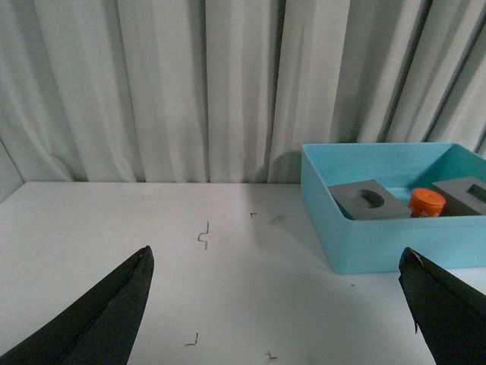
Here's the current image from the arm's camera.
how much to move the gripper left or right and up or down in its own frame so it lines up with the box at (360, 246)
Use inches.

5.8 inches to the right, 7.9 inches down

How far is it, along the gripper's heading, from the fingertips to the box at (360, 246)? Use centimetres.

23.2 centimetres

